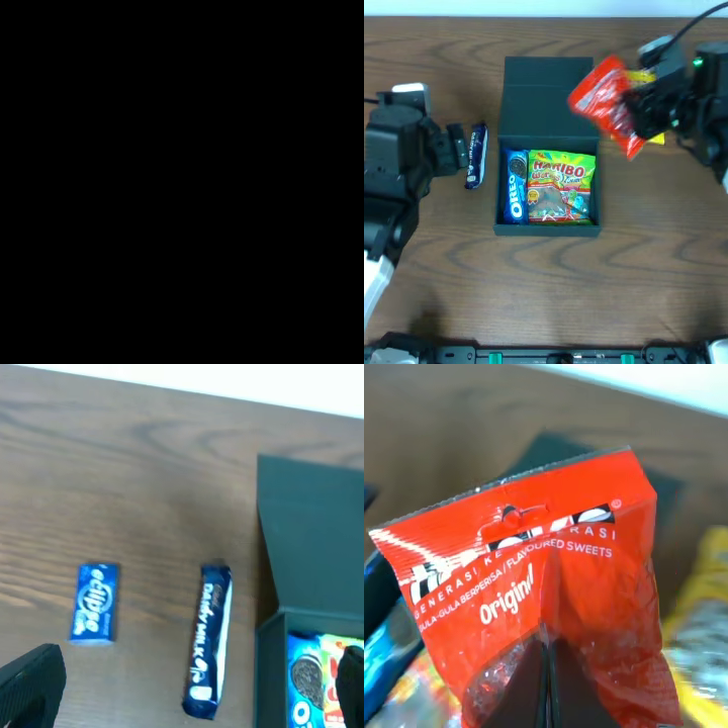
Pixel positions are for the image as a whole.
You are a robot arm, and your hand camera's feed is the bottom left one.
Prompt: Are my fingertips within 10 centimeters of the blue Dairy Milk bar at (211, 639)? Format: JSON
Response: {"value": false}

Prompt: Are my fingertips within 10 centimeters of the small blue Eclipse packet at (93, 602)? Format: JSON
Response: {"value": false}

